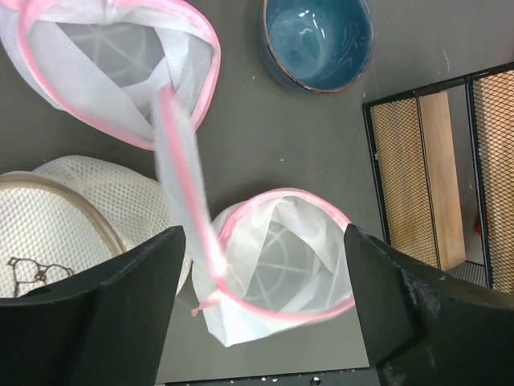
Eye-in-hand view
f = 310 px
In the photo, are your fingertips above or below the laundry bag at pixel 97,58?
below

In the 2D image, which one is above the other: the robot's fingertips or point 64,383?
the robot's fingertips

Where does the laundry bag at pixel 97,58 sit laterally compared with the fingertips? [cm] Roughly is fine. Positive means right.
-16

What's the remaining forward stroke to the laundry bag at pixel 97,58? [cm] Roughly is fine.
20

